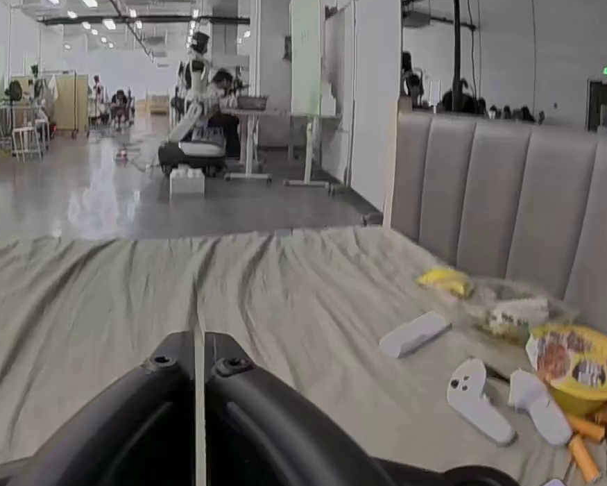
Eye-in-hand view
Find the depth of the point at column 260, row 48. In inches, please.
Around 203.8 inches.
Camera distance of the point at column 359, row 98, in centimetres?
Around 322.0 centimetres.
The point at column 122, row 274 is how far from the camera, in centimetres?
Around 76.8 centimetres.
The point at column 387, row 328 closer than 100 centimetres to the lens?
Yes.
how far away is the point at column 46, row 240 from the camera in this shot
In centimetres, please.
Around 86.3 centimetres.
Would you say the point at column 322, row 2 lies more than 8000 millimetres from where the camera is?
No.
